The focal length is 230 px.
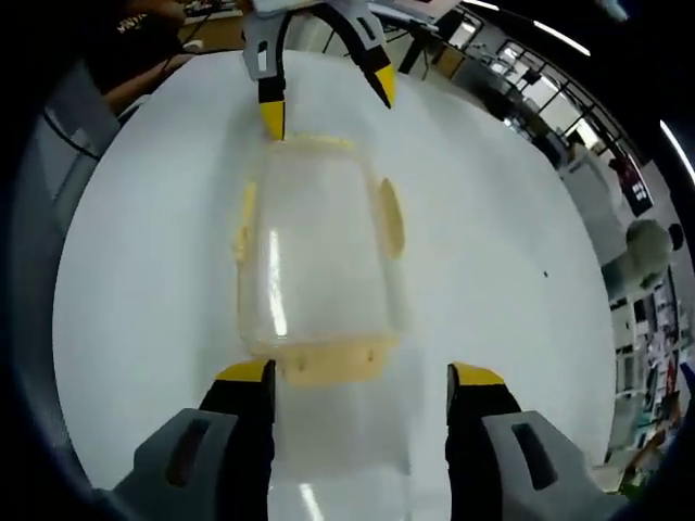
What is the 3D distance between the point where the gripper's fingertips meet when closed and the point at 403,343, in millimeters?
31

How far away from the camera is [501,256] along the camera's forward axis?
22.3 centimetres

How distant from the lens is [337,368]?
0.419ft

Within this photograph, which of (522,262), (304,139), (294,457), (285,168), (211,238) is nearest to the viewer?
(294,457)

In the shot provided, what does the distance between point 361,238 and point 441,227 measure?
85mm

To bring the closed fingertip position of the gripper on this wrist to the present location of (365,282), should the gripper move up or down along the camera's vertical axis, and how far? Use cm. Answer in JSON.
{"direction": "up", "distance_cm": 4.2}

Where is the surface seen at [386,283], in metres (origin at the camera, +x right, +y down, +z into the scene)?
(0.021, 0.014, 0.163)

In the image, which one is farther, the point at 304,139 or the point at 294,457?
the point at 304,139

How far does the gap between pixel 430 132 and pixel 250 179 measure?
256mm

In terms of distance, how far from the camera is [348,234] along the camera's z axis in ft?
0.55

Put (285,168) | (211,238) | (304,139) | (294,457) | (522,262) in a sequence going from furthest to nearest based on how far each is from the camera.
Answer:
(522,262), (304,139), (285,168), (211,238), (294,457)

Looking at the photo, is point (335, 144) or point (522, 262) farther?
point (522, 262)

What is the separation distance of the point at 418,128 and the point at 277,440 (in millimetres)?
368

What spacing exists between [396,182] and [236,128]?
172 mm

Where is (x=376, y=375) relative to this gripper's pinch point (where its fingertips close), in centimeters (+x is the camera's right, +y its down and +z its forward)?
(0.1, 1.6, 0.8)

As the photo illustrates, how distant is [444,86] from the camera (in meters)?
2.86

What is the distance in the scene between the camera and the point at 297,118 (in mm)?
207

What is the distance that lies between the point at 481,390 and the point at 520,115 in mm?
5468

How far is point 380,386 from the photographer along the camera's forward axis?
13.4 cm

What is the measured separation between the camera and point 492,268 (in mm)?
210

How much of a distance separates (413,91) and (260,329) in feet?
1.53

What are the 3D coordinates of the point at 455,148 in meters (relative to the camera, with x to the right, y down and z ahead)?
(0.146, -0.172, 0.288)

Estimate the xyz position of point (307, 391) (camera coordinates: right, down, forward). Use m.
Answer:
(-0.029, 0.076, 0.120)

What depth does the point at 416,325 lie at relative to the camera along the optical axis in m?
0.16

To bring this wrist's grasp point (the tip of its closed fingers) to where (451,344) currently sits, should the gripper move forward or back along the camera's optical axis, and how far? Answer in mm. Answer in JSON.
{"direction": "forward", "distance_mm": 34}

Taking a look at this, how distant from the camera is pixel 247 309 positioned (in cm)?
12.6

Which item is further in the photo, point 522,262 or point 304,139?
point 522,262
